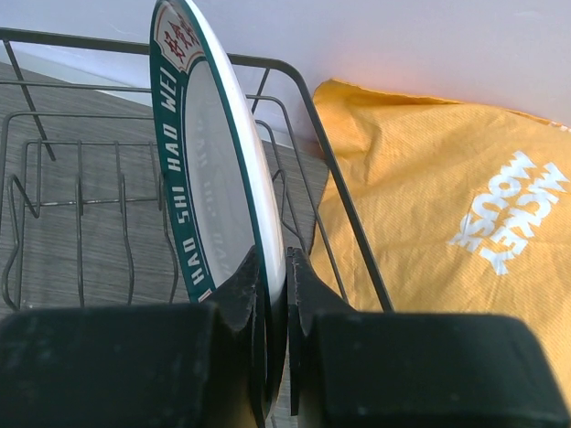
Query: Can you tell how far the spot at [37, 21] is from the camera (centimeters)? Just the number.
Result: 35.2
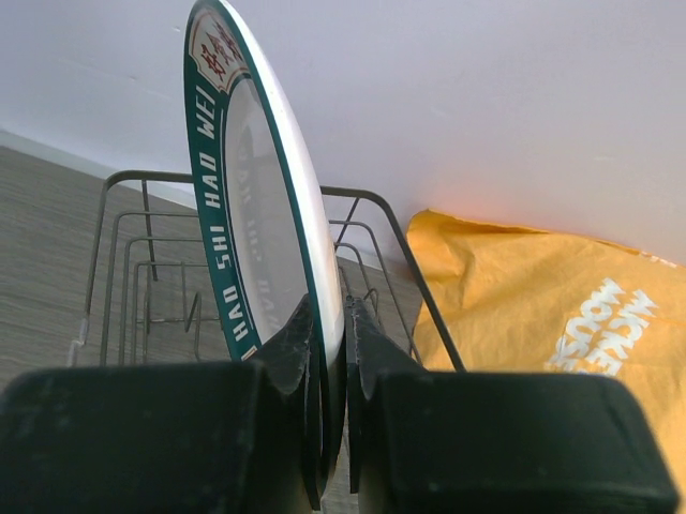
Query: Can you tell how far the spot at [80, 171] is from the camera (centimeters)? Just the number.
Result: 45.2
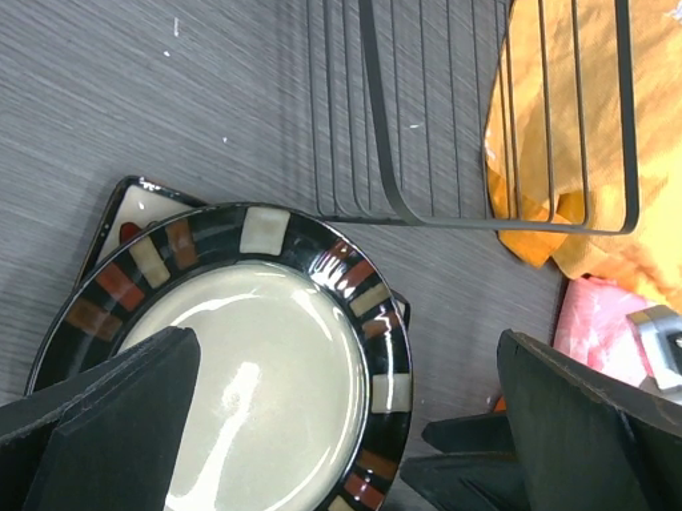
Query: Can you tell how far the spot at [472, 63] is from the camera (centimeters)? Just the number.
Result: 45.8
